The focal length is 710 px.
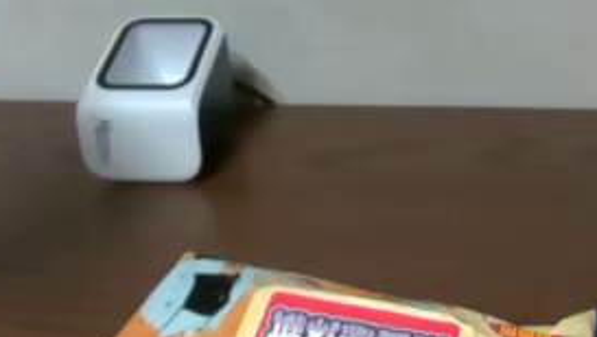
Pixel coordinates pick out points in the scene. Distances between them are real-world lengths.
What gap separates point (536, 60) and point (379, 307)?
0.339m

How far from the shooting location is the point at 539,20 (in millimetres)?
539

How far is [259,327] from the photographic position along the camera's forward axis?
294 millimetres

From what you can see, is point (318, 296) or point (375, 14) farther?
point (375, 14)

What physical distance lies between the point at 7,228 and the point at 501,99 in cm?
37.7

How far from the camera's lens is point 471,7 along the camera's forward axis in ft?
1.801

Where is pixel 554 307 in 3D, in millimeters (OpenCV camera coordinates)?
(134, 72, 351)

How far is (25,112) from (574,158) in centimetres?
47.0

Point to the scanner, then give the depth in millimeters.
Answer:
(154,97), 502 millimeters

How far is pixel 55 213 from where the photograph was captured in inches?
19.91

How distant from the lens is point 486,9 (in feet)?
1.794

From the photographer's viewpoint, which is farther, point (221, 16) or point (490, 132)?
point (221, 16)

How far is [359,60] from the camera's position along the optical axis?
594mm

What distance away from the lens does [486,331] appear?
273 mm

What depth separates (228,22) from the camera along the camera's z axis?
60.8 cm

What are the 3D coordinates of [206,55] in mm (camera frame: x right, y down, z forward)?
(-62, -79, 527)

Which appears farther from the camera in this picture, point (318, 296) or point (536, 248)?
point (536, 248)

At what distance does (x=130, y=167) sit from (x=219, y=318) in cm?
24.5
